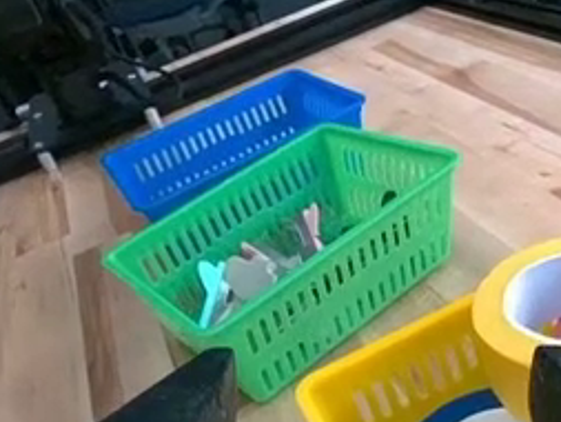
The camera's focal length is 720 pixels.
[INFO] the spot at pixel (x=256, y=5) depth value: 344.2 cm.
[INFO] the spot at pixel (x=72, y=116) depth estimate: 71.4 cm.
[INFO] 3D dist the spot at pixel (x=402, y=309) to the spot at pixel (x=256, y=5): 326.3 cm.
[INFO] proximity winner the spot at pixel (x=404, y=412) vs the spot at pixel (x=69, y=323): The spot at pixel (x=404, y=412).
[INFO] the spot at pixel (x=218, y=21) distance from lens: 338.6 cm.
